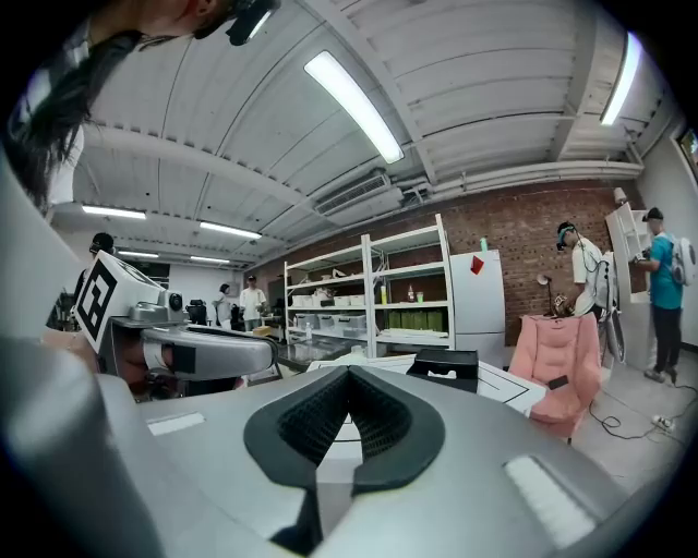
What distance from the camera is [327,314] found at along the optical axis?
2.84 meters

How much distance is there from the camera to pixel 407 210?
2.58m

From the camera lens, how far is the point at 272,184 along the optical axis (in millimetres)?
2114

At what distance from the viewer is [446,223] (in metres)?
2.21

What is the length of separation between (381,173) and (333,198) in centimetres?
95.6

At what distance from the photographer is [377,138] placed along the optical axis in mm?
1219

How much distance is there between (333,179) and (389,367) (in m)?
2.56

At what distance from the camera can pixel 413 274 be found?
7.494ft

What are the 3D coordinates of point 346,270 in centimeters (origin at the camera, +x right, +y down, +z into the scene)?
(-4.2, -25.3, 328.4)

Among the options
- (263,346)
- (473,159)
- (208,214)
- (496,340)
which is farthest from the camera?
(208,214)

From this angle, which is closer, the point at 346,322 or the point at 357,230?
the point at 346,322

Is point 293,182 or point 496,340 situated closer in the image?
point 496,340

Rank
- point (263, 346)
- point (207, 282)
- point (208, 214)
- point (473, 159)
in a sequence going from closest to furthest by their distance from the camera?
point (263, 346) < point (473, 159) < point (208, 214) < point (207, 282)

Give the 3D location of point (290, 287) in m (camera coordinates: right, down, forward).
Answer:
(-1.174, 0.076, 3.250)

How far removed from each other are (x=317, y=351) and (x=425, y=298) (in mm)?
1736

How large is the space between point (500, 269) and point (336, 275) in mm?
2256

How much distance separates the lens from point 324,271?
3.65 m

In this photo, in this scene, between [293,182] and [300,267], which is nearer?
[293,182]

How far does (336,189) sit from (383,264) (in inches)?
58.30

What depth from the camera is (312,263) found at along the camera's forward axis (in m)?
3.07

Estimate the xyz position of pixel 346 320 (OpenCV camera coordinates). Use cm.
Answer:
(-2.8, 50.9, 219.7)

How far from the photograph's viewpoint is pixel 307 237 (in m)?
4.05

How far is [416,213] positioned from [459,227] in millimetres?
739
